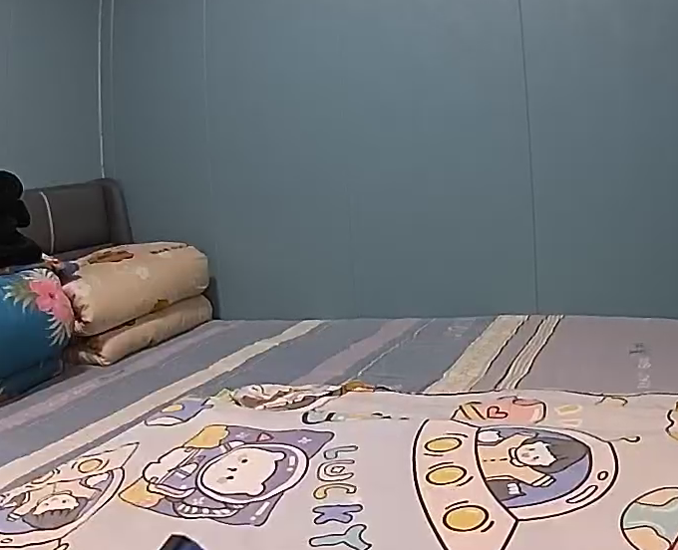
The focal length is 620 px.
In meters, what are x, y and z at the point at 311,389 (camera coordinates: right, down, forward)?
(-0.057, 0.226, 1.215)

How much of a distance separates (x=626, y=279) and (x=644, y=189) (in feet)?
0.835

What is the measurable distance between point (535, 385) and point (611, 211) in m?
0.710

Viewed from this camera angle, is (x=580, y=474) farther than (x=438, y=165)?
No

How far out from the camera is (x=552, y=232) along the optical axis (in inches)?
64.39

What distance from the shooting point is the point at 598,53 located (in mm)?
1495

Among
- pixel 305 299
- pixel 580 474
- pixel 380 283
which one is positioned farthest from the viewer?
pixel 305 299

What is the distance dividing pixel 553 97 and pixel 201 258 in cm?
134.3

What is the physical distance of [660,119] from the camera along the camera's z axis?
1431mm

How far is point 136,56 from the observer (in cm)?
244.2

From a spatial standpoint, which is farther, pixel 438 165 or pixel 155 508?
pixel 438 165

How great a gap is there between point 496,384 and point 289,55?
55.22 inches

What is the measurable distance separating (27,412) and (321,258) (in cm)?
106.7

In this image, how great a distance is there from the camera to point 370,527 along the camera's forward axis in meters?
0.608

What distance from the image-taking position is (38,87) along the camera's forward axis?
2.309 metres

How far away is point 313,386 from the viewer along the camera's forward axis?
1.242 metres

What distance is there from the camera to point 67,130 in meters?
2.457

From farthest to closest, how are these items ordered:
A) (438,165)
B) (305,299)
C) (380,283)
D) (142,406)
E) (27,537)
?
1. (305,299)
2. (380,283)
3. (438,165)
4. (142,406)
5. (27,537)

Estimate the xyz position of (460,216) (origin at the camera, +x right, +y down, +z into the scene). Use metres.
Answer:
(0.352, -0.175, 1.780)

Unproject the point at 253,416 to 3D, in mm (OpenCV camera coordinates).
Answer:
(-146, 231, 996)

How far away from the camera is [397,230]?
6.222 ft

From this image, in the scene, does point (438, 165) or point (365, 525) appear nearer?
point (365, 525)

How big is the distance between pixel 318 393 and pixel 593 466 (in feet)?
2.143
